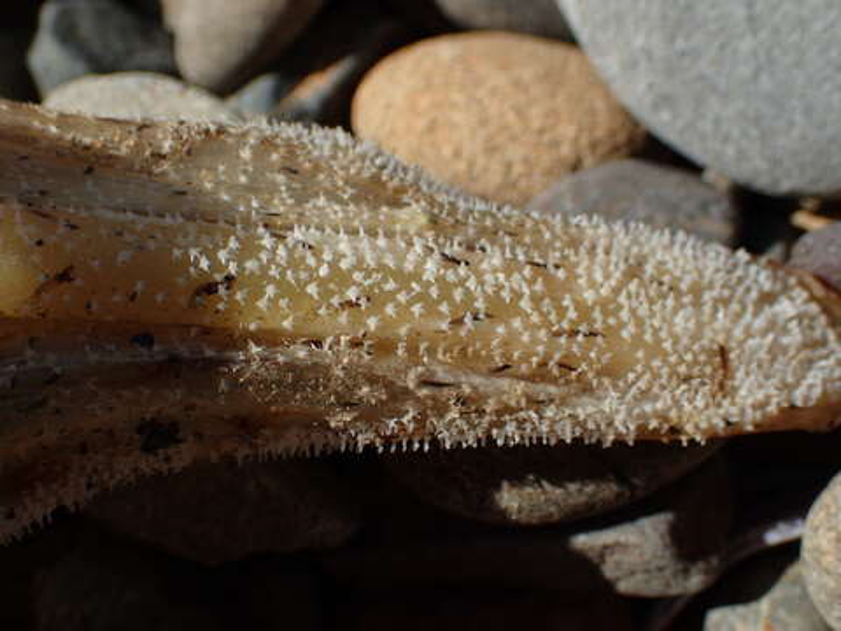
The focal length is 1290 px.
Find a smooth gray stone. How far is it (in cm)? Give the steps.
Pixel: (645, 198)
Edges: (531, 200), (738, 214)
Size in the image = √((738 − 531)² + (214 − 200)²) = 207 px
True size ≈ 1.5 cm
Distance from the camera = focal length × true size ÷ size in the image = 1290 × 1.5 ÷ 207 = 9.3 cm
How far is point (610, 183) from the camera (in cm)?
9.4
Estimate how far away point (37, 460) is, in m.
0.07
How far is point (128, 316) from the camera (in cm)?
7.2
